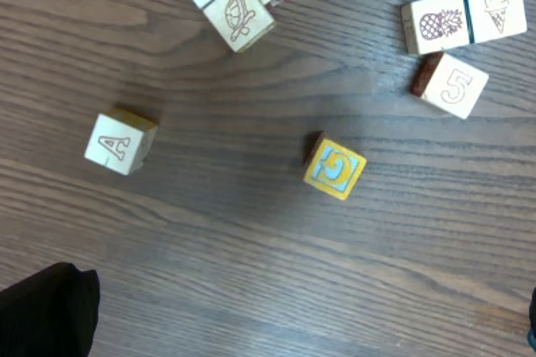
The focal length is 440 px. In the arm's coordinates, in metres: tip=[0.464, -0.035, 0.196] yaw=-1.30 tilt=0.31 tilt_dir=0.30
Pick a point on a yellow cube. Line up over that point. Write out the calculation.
Yellow cube: pixel (337, 163)
Spot straight below the gripper: (299, 142)
Gap right in the image ≈ 0.023 m
Gap up in the image ≈ -0.007 m
Image right, in the arm's axes = (cos(yaw), sin(yaw)) = (cos(-1.30), sin(-1.30)) = (0.267, -0.964)
Image up, in the arm's axes = (-sin(yaw), cos(yaw)) = (0.964, 0.267)
Move = gap right × image right + gap up × image up = 0.023 × (0.267, -0.964) + (-0.007) × (0.964, 0.267) = (-0.001, -0.024) m
New position = tip + move = (0.464, -0.035) + (-0.001, -0.024) = (0.463, -0.059) m
Distance to move = √((-0.001)² + (-0.024)²) = 0.024 m
Lined up to begin with (within 0.02 m)? 0.024 ≥ 0.02, so no
